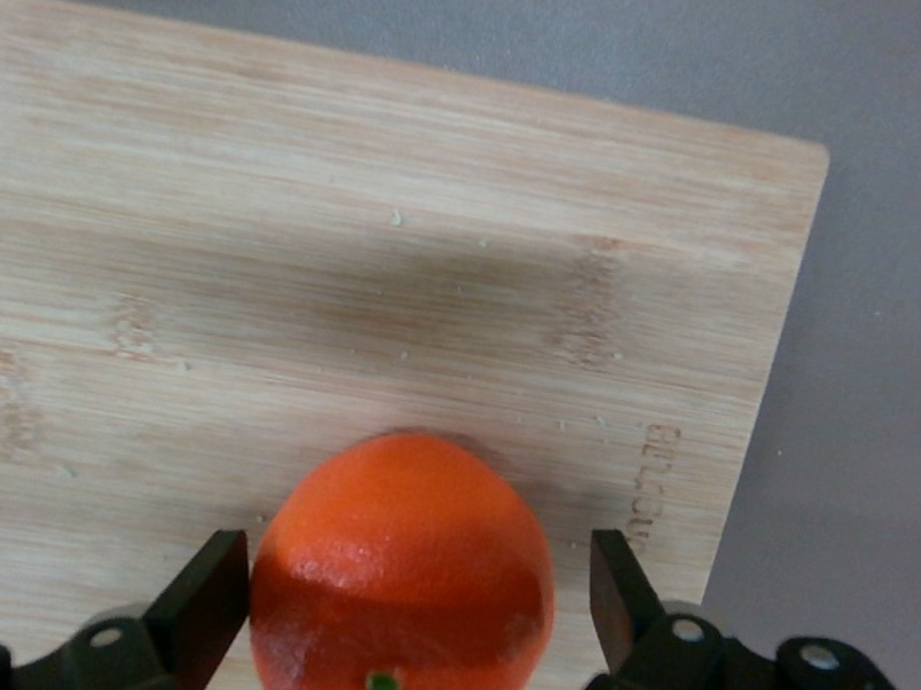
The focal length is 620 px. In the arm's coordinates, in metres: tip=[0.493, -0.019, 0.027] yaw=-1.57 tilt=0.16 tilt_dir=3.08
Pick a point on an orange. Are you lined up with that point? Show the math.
Orange: pixel (401, 564)
Going straight down, the gripper lands at: (420, 546)
Gap right in the picture ≈ -0.001 m
Gap up in the picture ≈ 0.016 m (as if seen from straight overhead; perspective puts the point's pixel below the landing spot)
Picture right, in the arm's axes = (cos(yaw), sin(yaw)) = (cos(-1.57), sin(-1.57)) = (0.001, -1.000)
Picture up, in the arm's axes = (-sin(yaw), cos(yaw)) = (1.000, 0.001)
Move = gap right · picture right + gap up · picture up = -0.001 · (0.001, -1.000) + 0.016 · (1.000, 0.001) = (0.016, 0.001) m
Goal = tip + move = (0.493, -0.019) + (0.016, 0.001) = (0.509, -0.018) m
Length of the move = √(0.016² + 0.001²) = 0.016 m
Lined up (within 0.02 m)? 0.016 < 0.02, so yes
